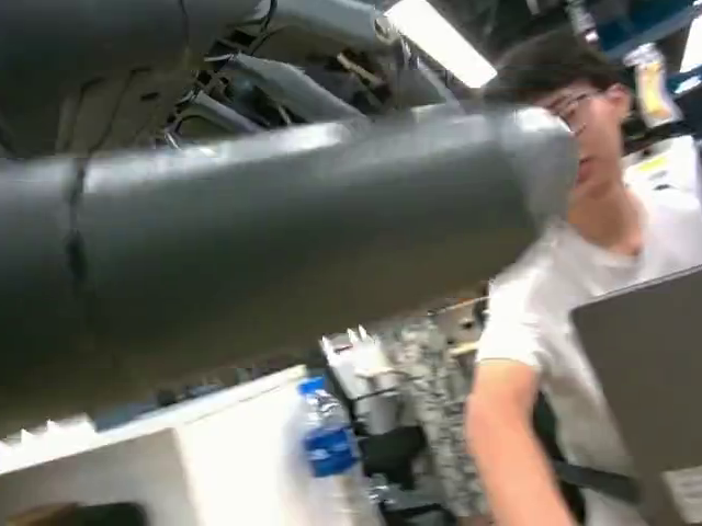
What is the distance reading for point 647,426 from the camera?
0.228 meters

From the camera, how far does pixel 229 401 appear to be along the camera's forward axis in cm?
55.8

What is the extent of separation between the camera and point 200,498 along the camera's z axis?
48.6 cm

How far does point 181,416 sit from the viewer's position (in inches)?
20.34
